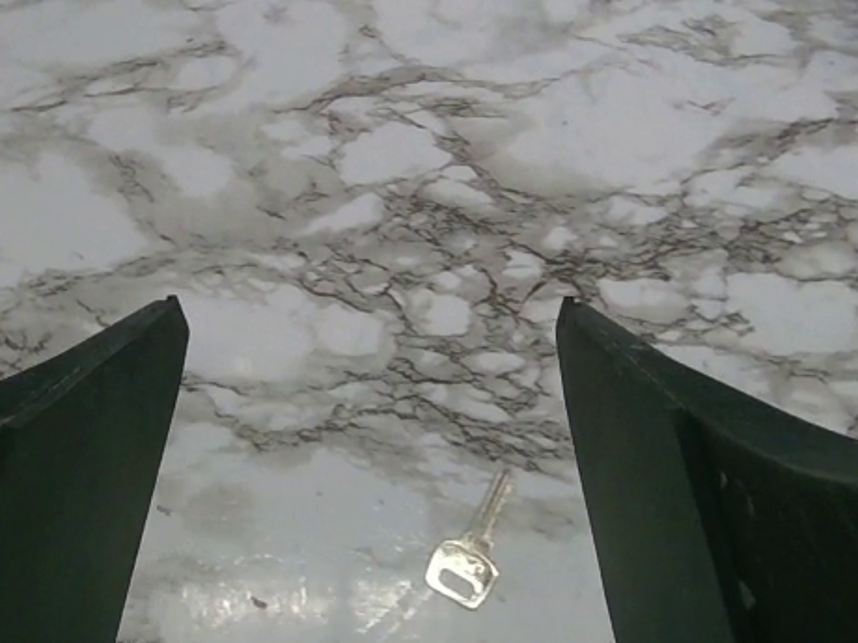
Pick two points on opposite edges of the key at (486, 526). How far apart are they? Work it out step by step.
Actual span: about 4.8 cm
Endpoints: (447, 597), (510, 485)
Span in the image = sqrt((510 - 447)^2 + (597 - 485)^2) = 129 px
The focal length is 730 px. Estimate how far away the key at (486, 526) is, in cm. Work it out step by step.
Distance from the camera = focal length * actual span / span in the image = 730 * 4.8 / 129 = 27.2 cm
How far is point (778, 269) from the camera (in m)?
0.341
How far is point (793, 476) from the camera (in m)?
0.065
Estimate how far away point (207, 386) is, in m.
0.321
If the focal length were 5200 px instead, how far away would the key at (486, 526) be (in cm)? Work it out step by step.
Distance from the camera = focal length * actual span / span in the image = 5200 * 4.8 / 129 = 193.5 cm
